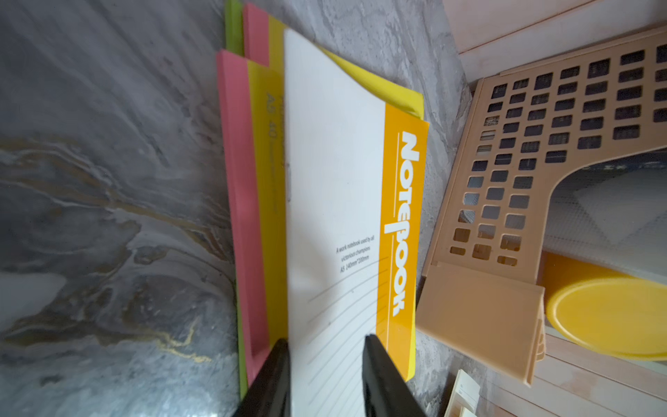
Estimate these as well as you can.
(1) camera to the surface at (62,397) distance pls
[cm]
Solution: It's roughly 7.5 centimeters from the lens.
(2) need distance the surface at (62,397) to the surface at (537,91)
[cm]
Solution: It's about 41.0 centimeters.
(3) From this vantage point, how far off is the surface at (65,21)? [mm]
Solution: It's roughly 68 millimeters from the lens.
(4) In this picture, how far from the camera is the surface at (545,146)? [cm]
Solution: 23.0 centimeters, roughly.
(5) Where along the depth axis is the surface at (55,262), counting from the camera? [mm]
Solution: It's 71 millimeters away.
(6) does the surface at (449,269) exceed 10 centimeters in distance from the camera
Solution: Yes.
